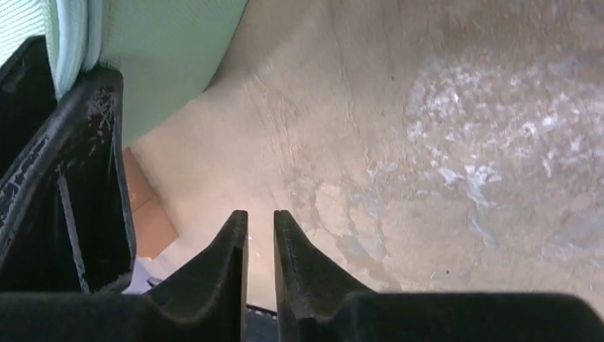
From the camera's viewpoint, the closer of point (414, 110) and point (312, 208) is point (414, 110).
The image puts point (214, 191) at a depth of 347 mm.
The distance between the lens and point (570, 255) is 160 mm.
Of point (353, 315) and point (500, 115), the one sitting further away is point (500, 115).
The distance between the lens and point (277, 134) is 236 mm.
